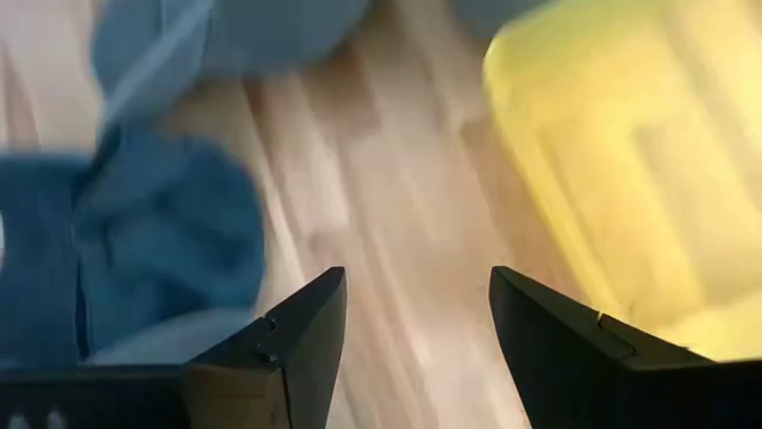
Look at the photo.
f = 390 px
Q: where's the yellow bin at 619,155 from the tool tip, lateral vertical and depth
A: right: 13.2cm, up: 0.7cm, forward: 13.7cm
